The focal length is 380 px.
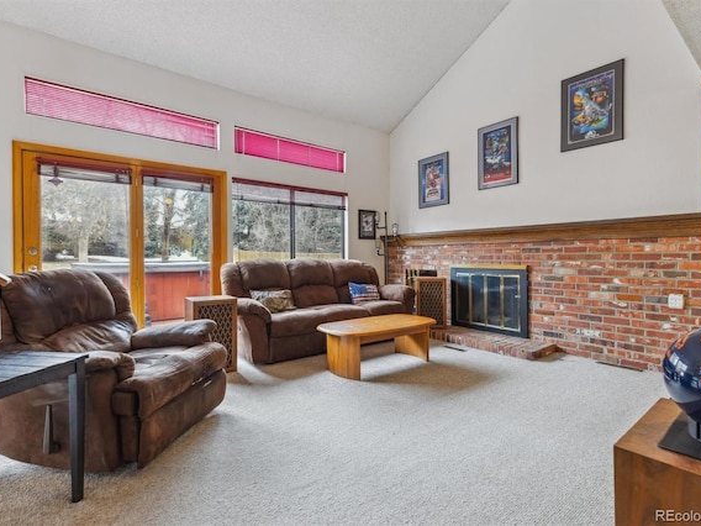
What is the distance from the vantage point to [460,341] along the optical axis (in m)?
4.23

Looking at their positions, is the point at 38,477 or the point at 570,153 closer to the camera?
the point at 38,477

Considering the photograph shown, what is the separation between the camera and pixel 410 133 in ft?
18.8

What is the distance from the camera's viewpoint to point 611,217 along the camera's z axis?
3636 mm

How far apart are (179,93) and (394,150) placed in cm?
324

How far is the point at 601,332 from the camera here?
3721mm

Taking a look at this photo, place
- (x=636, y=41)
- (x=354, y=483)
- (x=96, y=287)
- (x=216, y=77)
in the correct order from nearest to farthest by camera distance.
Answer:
(x=354, y=483), (x=96, y=287), (x=636, y=41), (x=216, y=77)

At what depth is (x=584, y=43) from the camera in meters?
3.79

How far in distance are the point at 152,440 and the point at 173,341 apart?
778mm

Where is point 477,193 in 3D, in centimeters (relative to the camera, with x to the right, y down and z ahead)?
(157, -87, 477)

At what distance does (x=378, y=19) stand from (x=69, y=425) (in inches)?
174

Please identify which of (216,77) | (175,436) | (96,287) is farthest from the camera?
(216,77)

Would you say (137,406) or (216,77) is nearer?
(137,406)

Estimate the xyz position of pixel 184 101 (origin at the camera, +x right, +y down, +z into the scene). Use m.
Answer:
(-1.82, -1.76, 4.11)

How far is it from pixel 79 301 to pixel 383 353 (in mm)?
2606

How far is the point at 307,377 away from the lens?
3.11 m

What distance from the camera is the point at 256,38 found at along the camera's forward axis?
392 cm

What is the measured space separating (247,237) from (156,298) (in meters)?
1.27

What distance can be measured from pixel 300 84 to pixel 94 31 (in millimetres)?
2147

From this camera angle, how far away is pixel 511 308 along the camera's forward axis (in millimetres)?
4415

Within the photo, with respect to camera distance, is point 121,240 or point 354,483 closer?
point 354,483

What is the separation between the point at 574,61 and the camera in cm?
387

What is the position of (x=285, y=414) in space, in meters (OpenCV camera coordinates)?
(-0.41, 0.95, 2.38)
